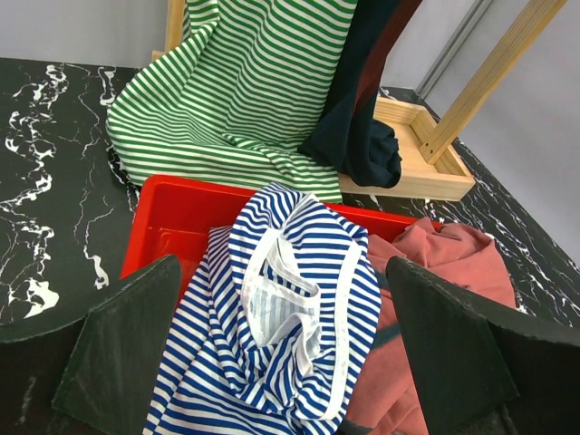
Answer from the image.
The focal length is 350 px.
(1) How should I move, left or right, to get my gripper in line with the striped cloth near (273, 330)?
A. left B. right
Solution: A.
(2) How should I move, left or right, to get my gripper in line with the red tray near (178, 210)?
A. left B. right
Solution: A.
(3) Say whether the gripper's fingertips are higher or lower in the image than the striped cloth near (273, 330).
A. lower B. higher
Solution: B.
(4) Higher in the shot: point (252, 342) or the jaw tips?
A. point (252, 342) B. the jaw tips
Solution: B.
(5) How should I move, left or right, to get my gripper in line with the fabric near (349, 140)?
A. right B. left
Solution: A.
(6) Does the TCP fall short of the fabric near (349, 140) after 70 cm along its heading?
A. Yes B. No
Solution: B.
